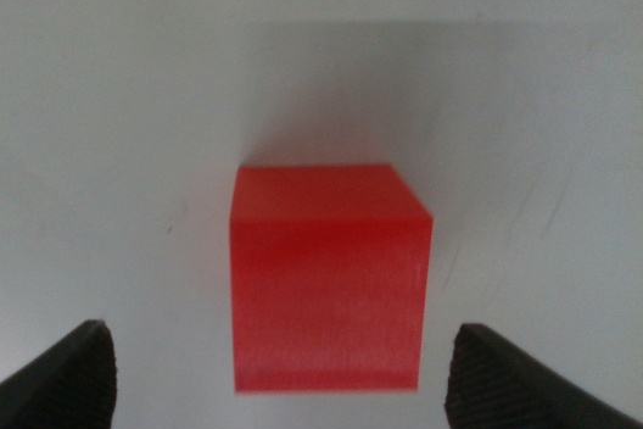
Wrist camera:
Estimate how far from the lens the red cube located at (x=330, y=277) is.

12.9 cm.

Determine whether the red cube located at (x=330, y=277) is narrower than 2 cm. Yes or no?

No.

